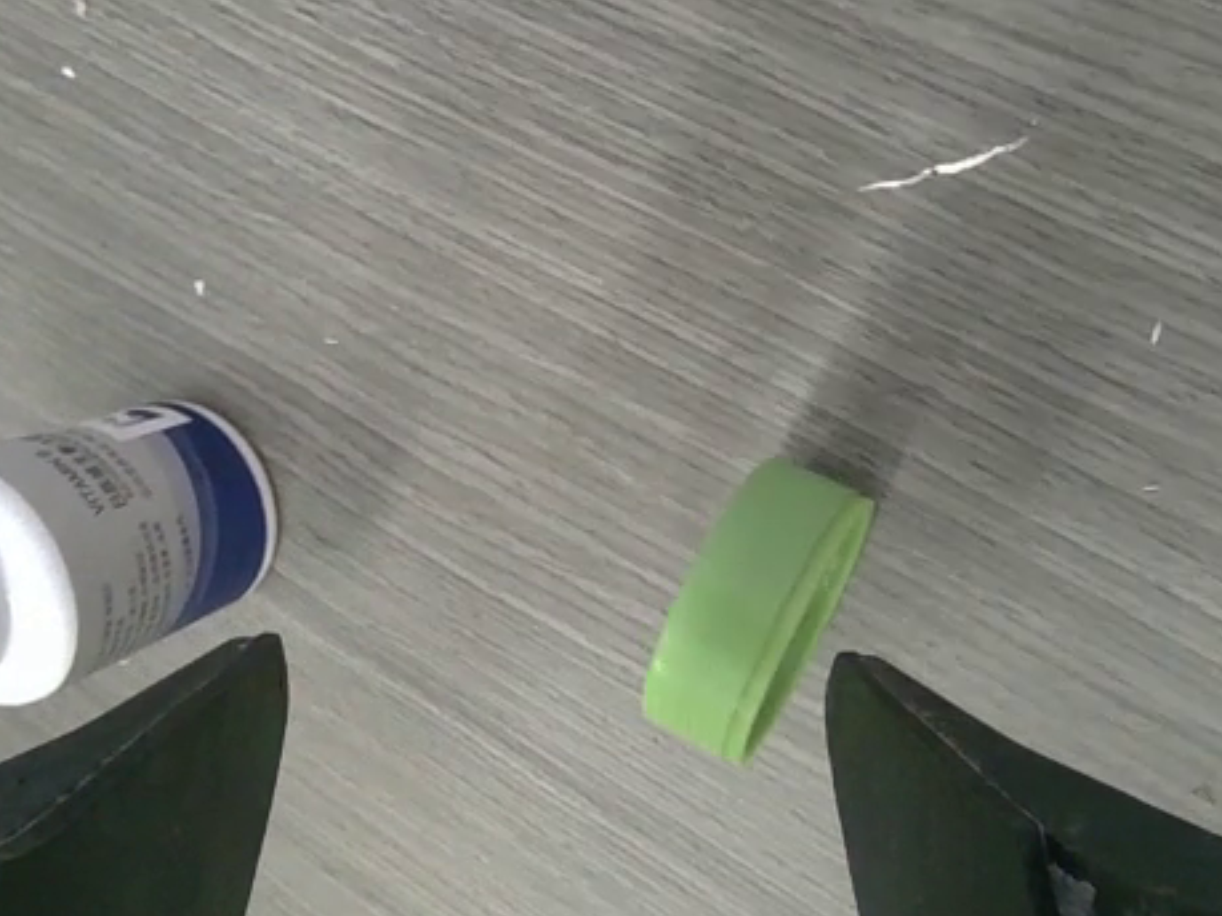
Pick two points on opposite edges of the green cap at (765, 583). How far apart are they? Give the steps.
Actual span ≈ 5.0 cm
Opposite edges: (682, 739), (824, 474)
Span in the image = sqrt((824 - 682)^2 + (739 - 474)^2) = 301 px
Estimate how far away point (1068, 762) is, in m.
0.204
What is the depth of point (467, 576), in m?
0.249
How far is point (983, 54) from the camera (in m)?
0.176
